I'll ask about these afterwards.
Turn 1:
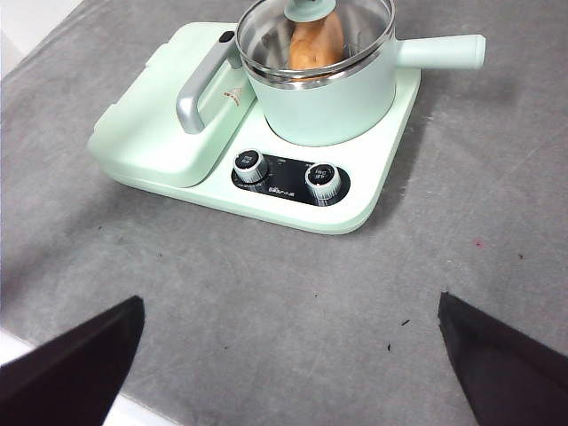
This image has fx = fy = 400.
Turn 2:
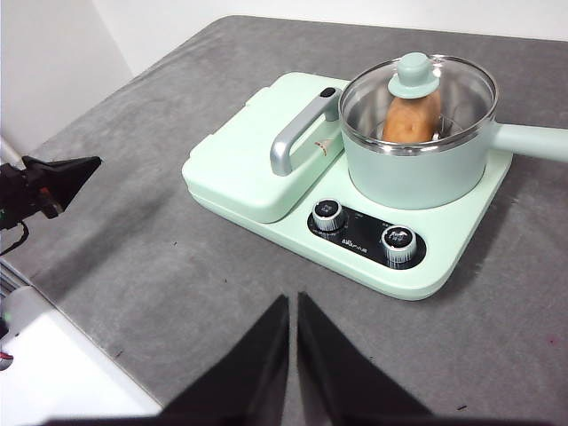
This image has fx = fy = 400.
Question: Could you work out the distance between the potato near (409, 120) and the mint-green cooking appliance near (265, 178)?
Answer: 6.7 inches

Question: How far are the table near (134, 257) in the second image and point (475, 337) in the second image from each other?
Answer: 17.0 inches

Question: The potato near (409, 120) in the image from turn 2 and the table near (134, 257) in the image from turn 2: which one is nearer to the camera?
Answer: The potato

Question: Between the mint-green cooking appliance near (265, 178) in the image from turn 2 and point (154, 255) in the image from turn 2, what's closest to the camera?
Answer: The mint-green cooking appliance near (265, 178) in the image from turn 2

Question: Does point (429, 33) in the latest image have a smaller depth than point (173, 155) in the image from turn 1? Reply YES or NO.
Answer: NO

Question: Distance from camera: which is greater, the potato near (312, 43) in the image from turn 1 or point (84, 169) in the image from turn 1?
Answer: Point (84, 169) in the image from turn 1

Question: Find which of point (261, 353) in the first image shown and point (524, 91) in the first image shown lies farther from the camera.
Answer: Point (524, 91) in the first image shown

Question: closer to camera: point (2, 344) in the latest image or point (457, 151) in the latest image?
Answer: Point (457, 151) in the latest image

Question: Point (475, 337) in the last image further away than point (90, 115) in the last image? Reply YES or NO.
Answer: NO

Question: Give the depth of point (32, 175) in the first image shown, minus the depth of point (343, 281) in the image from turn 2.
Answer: 6.4 inches

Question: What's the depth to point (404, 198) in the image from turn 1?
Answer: 17.2 inches

